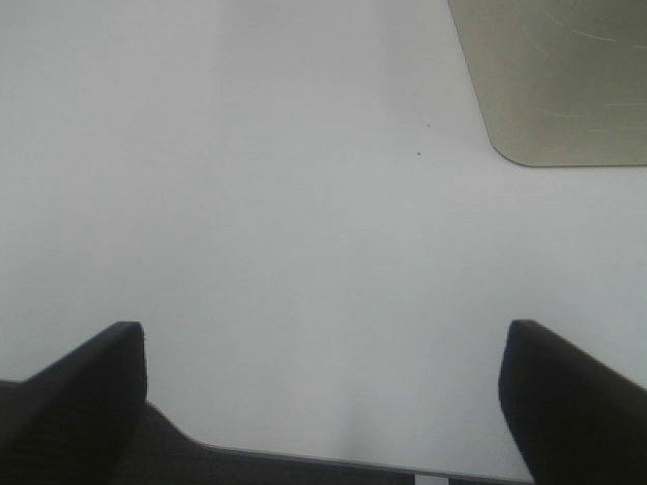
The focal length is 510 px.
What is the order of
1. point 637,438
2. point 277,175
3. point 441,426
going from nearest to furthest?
point 637,438, point 441,426, point 277,175

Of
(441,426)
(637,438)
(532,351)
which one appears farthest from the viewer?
(441,426)

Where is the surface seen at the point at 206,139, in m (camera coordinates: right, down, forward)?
(-0.096, -0.085, 0.419)

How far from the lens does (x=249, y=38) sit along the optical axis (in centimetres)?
48.4

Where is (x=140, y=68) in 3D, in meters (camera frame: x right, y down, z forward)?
(-0.164, -0.156, 0.459)

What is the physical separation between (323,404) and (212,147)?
221mm

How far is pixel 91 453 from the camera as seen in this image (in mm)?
96

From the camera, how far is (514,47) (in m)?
0.36

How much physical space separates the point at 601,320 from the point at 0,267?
0.41 m

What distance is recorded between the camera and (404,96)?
450mm

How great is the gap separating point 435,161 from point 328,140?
89mm

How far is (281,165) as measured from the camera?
406 millimetres

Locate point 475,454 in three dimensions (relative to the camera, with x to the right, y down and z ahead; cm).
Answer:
(8.6, 12.1, 29.9)

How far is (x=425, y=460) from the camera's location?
11.72 inches

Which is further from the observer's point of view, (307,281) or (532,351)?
(307,281)

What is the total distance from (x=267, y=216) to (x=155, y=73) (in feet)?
0.61

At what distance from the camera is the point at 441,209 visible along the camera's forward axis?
1.273ft

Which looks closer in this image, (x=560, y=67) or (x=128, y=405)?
(x=128, y=405)

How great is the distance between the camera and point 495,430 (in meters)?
0.31

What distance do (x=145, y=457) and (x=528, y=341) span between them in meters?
0.25

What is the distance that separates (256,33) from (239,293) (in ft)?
0.90

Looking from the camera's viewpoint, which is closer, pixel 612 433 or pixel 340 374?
pixel 612 433

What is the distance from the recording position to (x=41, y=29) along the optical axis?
0.48 metres
